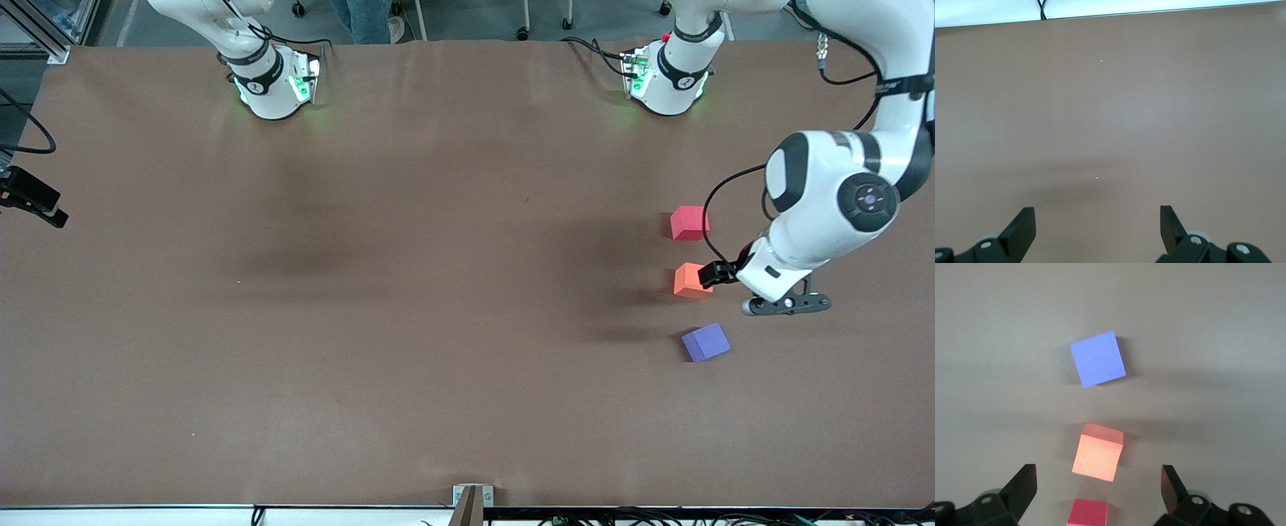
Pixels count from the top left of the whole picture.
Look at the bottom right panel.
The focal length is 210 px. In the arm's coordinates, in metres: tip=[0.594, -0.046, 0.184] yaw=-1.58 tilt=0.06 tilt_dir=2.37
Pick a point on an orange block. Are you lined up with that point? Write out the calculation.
Orange block: at (1098, 452)
Going straight down, the gripper lands at: (1110, 419)
Gap right in the image ≈ -0.017 m
Gap up in the image ≈ -0.034 m
Image right, in the arm's axes = (cos(yaw), sin(yaw)) = (cos(-1.58), sin(-1.58)) = (-0.009, -1.000)
Image up, in the arm's axes = (-sin(yaw), cos(yaw)) = (1.000, -0.009)
Move = gap right * image right + gap up * image up = -0.017 * (-0.009, -1.000) + (-0.034) * (1.000, -0.009) = (-0.034, 0.017) m
Goal = tip + move = (0.594, -0.046) + (-0.034, 0.017) = (0.560, -0.029) m
Distance to move = sqrt((-0.034)^2 + 0.017^2) = 0.038 m
Lined up (within 0.02 m)? 0.038 >= 0.02, so no
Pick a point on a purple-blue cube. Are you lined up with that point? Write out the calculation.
Purple-blue cube: at (1098, 359)
Going straight down, the gripper lands at: (1110, 419)
Gap right in the image ≈ -0.012 m
Gap up in the image ≈ 0.096 m
Image right, in the arm's axes = (cos(yaw), sin(yaw)) = (cos(-1.58), sin(-1.58)) = (-0.009, -1.000)
Image up, in the arm's axes = (-sin(yaw), cos(yaw)) = (1.000, -0.009)
Move = gap right * image right + gap up * image up = -0.012 * (-0.009, -1.000) + 0.096 * (1.000, -0.009) = (0.096, 0.011) m
Goal = tip + move = (0.594, -0.046) + (0.096, 0.011) = (0.690, -0.035) m
Distance to move = sqrt(0.096^2 + 0.011^2) = 0.097 m
Lined up (within 0.02 m)? 0.097 >= 0.02, so no
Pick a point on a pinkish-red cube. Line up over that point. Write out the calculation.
Pinkish-red cube: at (1088, 513)
Going straight down, the gripper lands at: (1110, 419)
Gap right in the image ≈ -0.042 m
Gap up in the image ≈ -0.155 m
Image right, in the arm's axes = (cos(yaw), sin(yaw)) = (cos(-1.58), sin(-1.58)) = (-0.009, -1.000)
Image up, in the arm's axes = (-sin(yaw), cos(yaw)) = (1.000, -0.009)
Move = gap right * image right + gap up * image up = -0.042 * (-0.009, -1.000) + (-0.155) * (1.000, -0.009) = (-0.155, 0.043) m
Goal = tip + move = (0.594, -0.046) + (-0.155, 0.043) = (0.439, -0.003) m
Distance to move = sqrt((-0.155)^2 + 0.043^2) = 0.161 m
Lined up before moving (within 0.02 m)? 0.161 >= 0.02, so no
